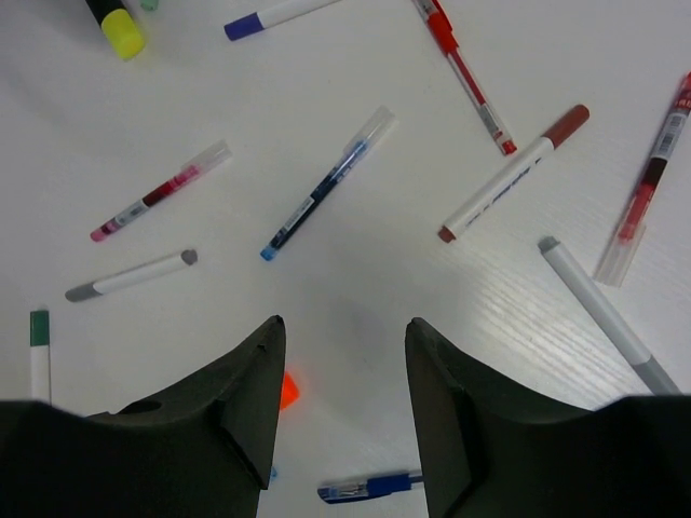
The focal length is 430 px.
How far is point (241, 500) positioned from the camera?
86 mm

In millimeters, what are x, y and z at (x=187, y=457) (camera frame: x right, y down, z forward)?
(-23, 27, 58)

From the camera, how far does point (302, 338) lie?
0.31 meters

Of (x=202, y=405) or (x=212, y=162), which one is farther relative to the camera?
(x=212, y=162)

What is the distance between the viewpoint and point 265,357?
4.31 inches

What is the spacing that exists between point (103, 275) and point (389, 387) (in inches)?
10.05

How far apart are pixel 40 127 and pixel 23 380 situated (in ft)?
0.74

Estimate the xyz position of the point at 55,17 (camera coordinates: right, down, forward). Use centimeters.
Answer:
(-27.2, -22.5, 38.4)

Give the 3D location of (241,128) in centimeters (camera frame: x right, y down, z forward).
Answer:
(-8.8, -10.7, 33.3)

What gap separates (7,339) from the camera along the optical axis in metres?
0.38

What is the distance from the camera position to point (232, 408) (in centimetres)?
8.0

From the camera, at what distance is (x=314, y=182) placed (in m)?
0.32

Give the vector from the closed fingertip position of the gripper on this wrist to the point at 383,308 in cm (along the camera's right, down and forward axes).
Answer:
(2.4, 0.9, 15.0)

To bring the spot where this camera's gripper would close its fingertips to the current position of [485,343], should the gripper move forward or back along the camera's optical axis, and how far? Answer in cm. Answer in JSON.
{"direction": "forward", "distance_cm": 13.2}

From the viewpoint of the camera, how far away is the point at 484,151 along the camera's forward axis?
0.949 feet

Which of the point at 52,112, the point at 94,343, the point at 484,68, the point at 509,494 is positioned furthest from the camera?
the point at 52,112

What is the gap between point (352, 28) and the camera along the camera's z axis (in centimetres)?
31.7

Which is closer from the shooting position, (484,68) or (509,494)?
(509,494)

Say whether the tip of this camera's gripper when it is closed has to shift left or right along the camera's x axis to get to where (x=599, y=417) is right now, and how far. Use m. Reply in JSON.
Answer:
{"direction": "right", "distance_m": 0.026}

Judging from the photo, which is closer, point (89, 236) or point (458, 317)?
point (458, 317)

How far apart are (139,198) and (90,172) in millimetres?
58

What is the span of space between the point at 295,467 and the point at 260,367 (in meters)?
0.24

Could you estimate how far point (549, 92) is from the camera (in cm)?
28.1

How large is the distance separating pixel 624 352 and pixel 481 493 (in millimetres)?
243

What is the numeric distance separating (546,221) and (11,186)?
1.492ft

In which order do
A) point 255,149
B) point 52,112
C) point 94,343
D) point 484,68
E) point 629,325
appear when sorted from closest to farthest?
1. point 629,325
2. point 484,68
3. point 255,149
4. point 94,343
5. point 52,112

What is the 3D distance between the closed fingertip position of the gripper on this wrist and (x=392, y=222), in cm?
16.3
